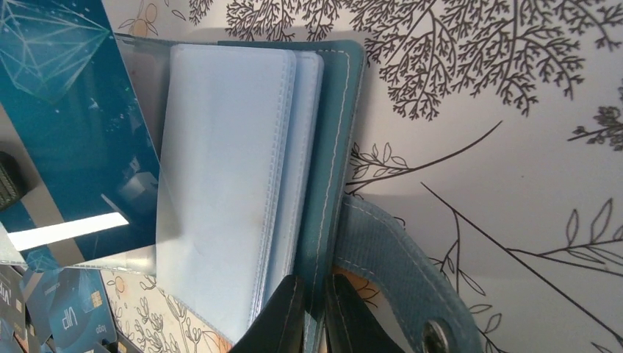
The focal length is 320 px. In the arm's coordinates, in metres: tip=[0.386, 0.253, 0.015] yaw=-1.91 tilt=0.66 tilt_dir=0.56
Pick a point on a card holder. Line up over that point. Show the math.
Card holder: pixel (232, 82)
Where the gripper would land: (319, 291)
Offset right in the picture: about -0.023 m
Offset up in the picture: about 0.063 m
Picture right, in the arm's axes = (cos(yaw), sin(yaw)) = (cos(-1.91), sin(-1.91)) = (-0.333, -0.943)
Picture up, in the arm's axes = (-sin(yaw), cos(yaw)) = (0.943, -0.333)
Move = offset right * picture right + offset up * picture up = -0.023 * (-0.333, -0.943) + 0.063 * (0.943, -0.333) = (0.067, 0.001) m
New position = tip + move = (0.386, 0.253) + (0.067, 0.001) = (0.453, 0.254) m
Distance to move = sqrt(0.067^2 + 0.001^2) = 0.067 m
Lined up to begin with (within 0.02 m)? 0.067 >= 0.02, so no
